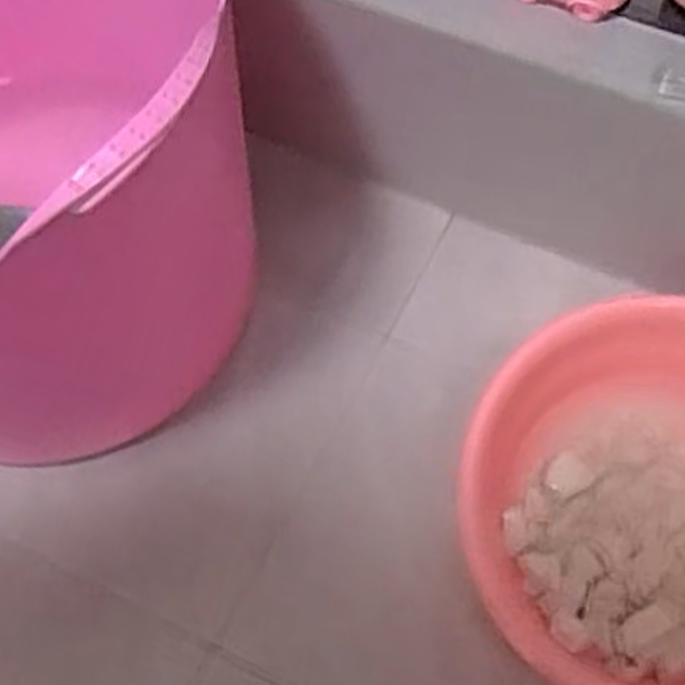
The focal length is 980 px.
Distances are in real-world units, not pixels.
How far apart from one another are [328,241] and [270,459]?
223 mm

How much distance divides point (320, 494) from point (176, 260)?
0.262m

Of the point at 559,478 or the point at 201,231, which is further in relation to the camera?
the point at 201,231

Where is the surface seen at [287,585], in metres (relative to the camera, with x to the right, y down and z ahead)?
(-0.043, 0.199, 0.823)

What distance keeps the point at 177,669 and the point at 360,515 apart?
18.6 centimetres

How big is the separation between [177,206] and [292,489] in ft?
0.903

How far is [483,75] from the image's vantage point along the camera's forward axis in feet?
2.556

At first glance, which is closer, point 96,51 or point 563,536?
point 563,536

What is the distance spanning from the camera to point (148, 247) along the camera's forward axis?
92.8 centimetres

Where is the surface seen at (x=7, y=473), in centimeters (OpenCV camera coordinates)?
(-28.4, 11.2, 87.7)

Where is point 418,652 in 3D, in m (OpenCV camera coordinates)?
(0.060, 0.242, 0.774)

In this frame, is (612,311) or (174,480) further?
(174,480)

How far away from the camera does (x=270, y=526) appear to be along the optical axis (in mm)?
850

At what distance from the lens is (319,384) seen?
0.892 m

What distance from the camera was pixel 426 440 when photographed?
0.828 m

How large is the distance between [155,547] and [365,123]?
0.423 metres

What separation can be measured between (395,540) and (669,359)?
0.891 feet

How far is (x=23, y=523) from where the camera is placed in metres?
0.860

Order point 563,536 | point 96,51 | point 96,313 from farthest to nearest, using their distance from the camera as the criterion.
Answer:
point 96,313 → point 96,51 → point 563,536

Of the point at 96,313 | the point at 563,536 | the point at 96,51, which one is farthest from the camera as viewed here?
the point at 96,313

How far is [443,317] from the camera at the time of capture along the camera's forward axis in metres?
0.906

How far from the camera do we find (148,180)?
88.7 centimetres

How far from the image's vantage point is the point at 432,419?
32.74 inches
